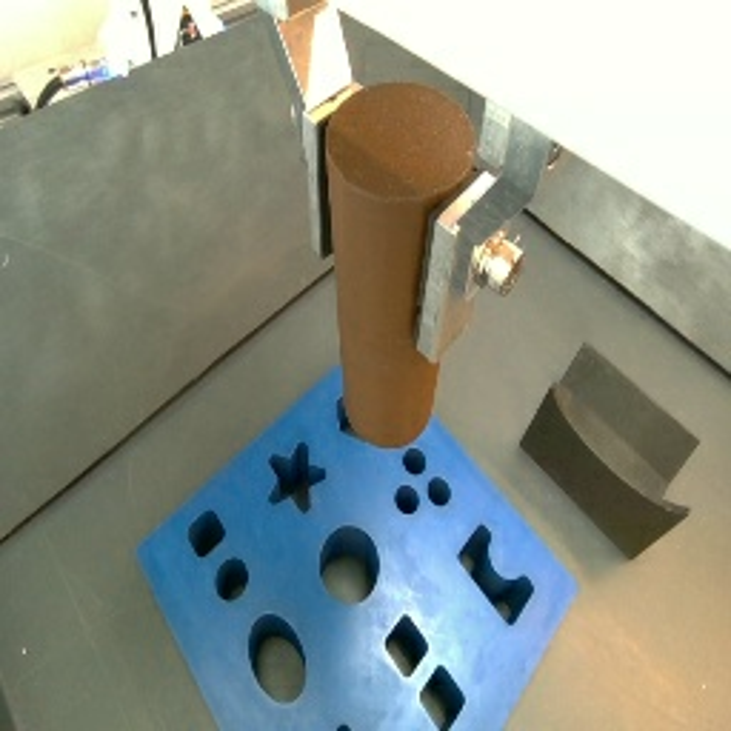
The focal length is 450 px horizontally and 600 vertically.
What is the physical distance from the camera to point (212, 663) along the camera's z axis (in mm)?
284

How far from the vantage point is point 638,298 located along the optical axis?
1.743ft

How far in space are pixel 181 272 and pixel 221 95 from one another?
0.133m

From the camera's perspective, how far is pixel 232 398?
0.433 metres

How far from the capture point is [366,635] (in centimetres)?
29.9

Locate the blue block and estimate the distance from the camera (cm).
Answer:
(289,546), 32.2 cm

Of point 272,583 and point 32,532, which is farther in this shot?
point 32,532

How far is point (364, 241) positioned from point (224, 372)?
0.350 m

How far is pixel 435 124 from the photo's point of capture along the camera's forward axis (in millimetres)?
127

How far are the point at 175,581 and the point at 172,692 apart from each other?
0.066m

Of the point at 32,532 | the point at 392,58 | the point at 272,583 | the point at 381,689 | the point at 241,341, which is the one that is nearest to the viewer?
the point at 381,689

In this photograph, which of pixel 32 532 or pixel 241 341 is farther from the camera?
pixel 241 341

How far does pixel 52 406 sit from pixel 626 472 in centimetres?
51.1

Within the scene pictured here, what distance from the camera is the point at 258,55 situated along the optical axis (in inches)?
17.38

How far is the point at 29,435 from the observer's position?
358 millimetres

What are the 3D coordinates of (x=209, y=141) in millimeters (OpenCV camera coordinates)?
(-140, -162, 423)

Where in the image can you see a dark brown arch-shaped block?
[603,444]

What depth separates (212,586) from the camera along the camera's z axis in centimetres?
30.5

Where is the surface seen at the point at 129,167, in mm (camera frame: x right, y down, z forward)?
(-197, -132, 386)
